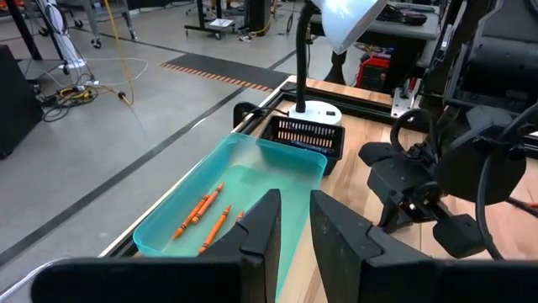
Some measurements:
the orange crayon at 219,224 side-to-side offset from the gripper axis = left by 3.4 inches
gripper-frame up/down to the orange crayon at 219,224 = down by 7.1 inches
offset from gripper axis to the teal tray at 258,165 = left by 1.4 inches, then down by 5.5 inches
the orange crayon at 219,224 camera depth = 15.9 inches
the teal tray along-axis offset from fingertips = 14.9 inches
